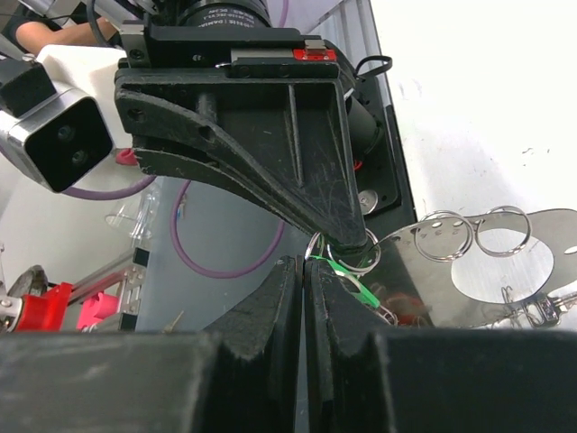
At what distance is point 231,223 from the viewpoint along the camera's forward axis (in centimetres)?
58.7

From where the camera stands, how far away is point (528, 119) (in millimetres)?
330

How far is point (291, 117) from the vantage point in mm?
180

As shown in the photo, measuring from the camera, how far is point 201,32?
178mm

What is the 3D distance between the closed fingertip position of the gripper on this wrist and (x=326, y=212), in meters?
0.028

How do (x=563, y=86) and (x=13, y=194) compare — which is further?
(x=13, y=194)

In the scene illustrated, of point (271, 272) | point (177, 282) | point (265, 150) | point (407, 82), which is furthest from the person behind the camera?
point (177, 282)

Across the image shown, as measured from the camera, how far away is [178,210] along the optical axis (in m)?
0.719

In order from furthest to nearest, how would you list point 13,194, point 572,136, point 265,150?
point 13,194 → point 572,136 → point 265,150

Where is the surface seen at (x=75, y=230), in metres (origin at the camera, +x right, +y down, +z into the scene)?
(-1.093, 0.072, 2.063)

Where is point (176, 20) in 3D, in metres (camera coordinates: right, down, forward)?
(-0.063, -0.110, 0.222)

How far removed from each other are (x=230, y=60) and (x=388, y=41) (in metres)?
0.391

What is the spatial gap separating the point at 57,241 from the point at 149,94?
2.135 meters

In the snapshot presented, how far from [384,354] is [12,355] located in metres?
0.032

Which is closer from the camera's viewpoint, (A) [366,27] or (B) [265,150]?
(B) [265,150]

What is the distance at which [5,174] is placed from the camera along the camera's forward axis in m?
2.005

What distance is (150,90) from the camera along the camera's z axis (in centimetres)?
17.3

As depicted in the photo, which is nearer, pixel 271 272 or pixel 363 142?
pixel 271 272

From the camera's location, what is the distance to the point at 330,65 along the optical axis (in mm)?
181

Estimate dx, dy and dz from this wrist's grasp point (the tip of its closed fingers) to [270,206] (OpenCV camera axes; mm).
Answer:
(-14, -23, 31)

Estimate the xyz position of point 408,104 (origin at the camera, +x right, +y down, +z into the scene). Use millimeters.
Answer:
(137, -127, 436)

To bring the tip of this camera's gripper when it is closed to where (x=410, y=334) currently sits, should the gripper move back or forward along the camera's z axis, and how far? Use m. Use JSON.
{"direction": "back", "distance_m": 0.115}

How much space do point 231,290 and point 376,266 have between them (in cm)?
37.3

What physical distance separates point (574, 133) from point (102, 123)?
0.339 m

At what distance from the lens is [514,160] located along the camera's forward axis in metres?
0.324

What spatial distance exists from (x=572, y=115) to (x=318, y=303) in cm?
32.3

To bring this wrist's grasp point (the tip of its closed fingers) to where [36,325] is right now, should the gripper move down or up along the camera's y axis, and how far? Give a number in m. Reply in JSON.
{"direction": "down", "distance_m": 0.200}
